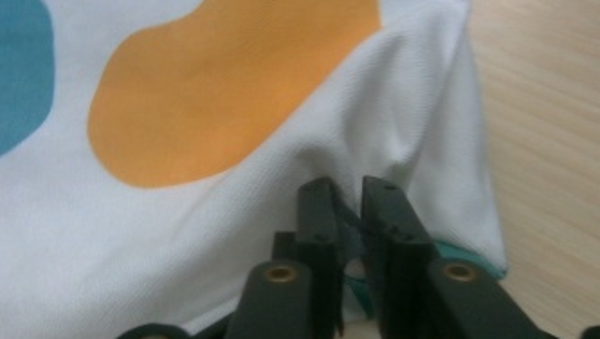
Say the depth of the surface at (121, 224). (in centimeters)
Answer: 15.0 cm
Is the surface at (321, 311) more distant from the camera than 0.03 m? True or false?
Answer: true
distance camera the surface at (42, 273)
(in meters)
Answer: 0.136 m
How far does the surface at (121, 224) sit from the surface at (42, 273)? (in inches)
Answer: 1.2 in
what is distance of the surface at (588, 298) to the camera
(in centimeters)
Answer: 14.4 cm
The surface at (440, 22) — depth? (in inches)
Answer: 6.5 in
